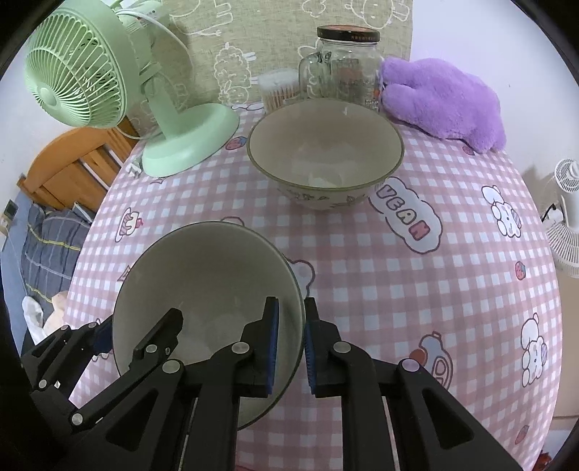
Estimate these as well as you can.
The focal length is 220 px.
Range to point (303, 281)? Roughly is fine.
About 182 millimetres
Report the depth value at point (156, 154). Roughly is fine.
About 272 millimetres
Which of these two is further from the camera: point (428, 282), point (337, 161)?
Point (337, 161)
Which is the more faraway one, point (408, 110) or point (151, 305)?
Point (408, 110)
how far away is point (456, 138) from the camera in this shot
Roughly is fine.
About 233 millimetres
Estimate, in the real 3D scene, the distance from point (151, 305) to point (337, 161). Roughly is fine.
About 202 millimetres
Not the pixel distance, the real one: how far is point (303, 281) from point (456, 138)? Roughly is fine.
About 312 millimetres
